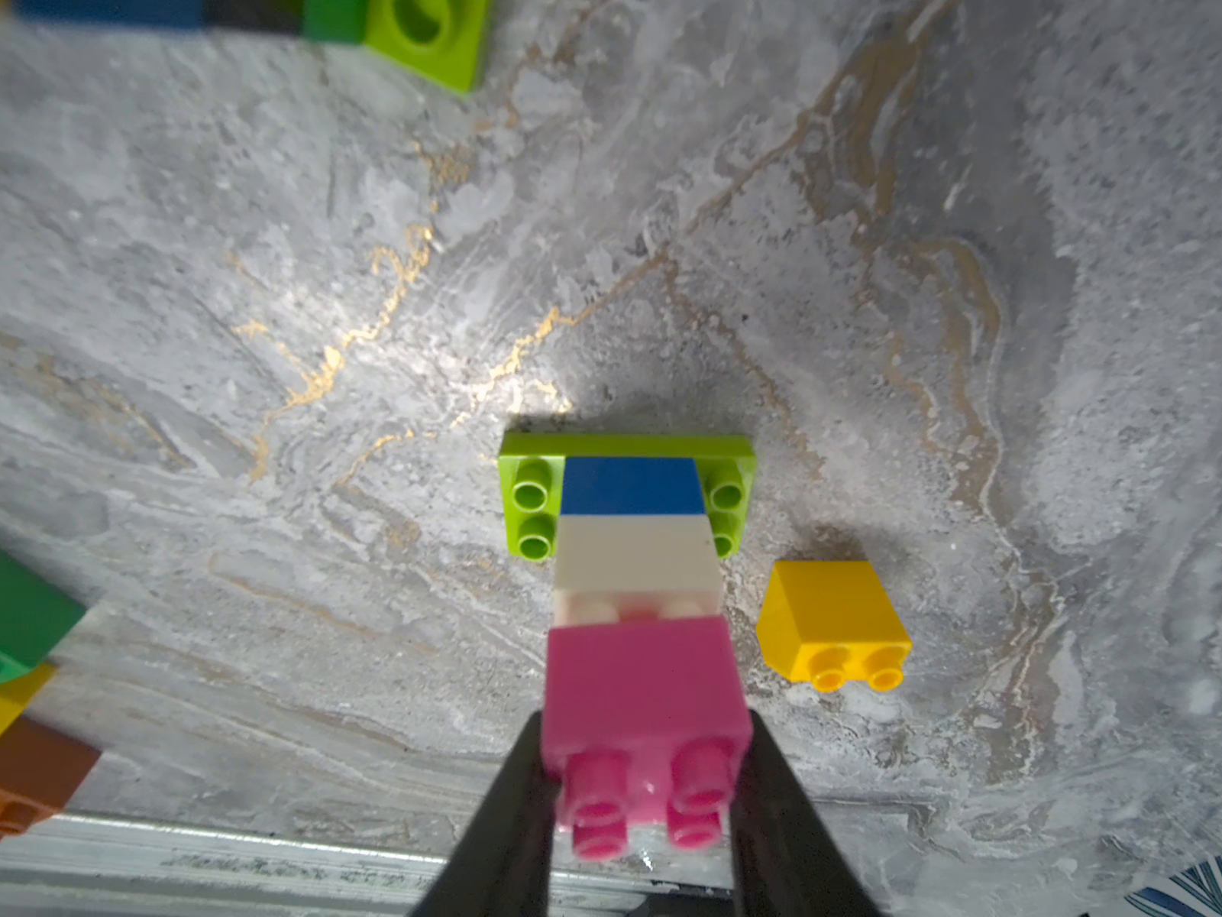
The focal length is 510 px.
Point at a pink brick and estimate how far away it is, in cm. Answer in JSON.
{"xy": [648, 727], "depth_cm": 7.7}
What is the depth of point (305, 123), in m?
0.092
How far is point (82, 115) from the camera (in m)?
0.089
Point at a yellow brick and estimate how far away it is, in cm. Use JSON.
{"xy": [832, 635], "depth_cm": 14.1}
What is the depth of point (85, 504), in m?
0.132
